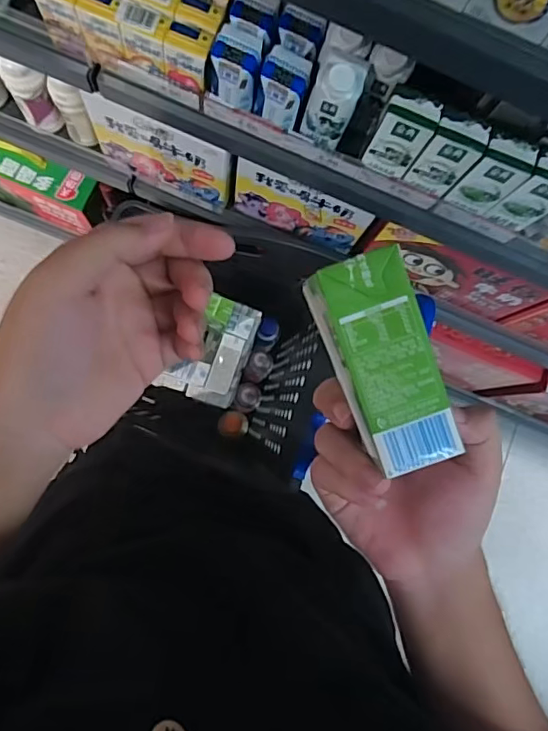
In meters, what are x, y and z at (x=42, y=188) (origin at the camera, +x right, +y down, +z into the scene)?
(-0.469, -0.359, 1.085)

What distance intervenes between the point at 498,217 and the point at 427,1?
1.002ft

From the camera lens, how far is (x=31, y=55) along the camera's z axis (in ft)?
2.283

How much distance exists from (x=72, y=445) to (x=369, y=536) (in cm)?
17.2

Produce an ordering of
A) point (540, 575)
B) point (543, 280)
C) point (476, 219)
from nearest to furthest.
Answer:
point (476, 219) → point (543, 280) → point (540, 575)

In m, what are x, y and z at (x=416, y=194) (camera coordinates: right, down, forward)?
(0.173, -0.207, 0.651)

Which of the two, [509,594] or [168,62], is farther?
[509,594]

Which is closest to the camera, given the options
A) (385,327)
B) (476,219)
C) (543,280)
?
(385,327)

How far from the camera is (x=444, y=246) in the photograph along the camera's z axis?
0.759 metres

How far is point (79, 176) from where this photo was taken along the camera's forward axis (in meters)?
1.075

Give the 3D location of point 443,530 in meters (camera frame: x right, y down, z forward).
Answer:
(0.095, 0.092, 0.300)

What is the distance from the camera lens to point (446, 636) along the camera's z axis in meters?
0.312

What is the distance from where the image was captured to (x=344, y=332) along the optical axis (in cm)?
25.4

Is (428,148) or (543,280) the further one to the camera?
(543,280)

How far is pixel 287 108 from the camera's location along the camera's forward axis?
0.595m

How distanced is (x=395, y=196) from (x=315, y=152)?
0.113 m

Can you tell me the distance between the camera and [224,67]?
1.864 feet

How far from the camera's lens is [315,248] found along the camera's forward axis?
3.153ft

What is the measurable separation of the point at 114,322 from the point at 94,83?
20.90 inches

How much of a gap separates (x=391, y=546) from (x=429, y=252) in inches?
23.08

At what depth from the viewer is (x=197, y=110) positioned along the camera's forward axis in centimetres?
65.0

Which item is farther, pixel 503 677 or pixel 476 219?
pixel 476 219

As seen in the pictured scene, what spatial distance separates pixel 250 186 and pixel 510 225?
1.290ft
